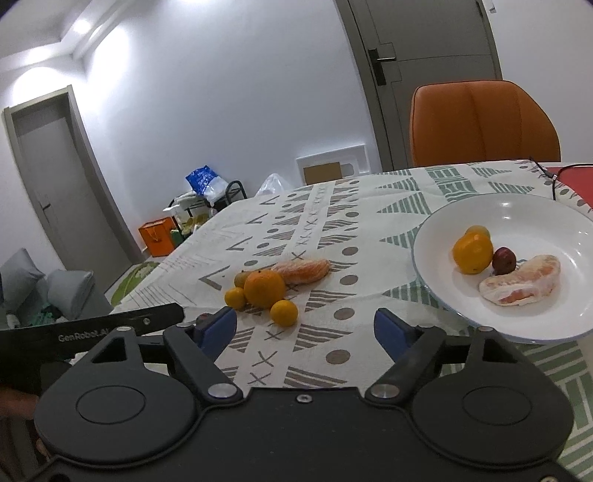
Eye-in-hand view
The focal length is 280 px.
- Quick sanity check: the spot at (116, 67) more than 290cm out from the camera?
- no
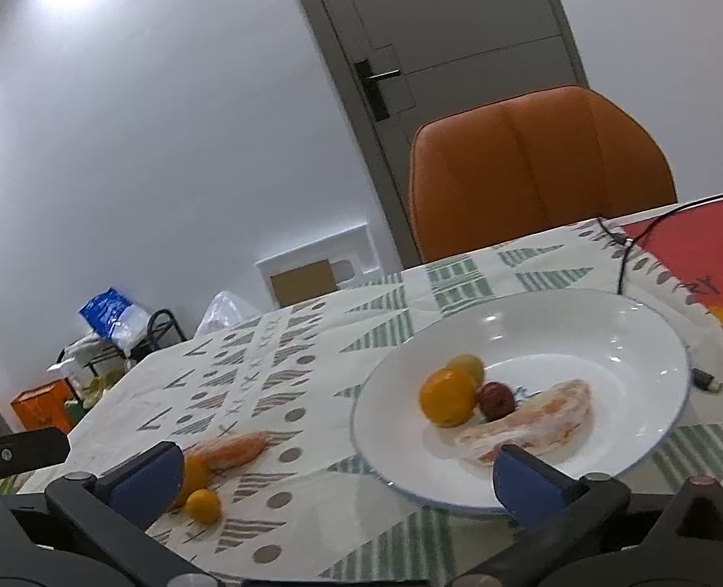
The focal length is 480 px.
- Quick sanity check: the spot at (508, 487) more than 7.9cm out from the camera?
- yes
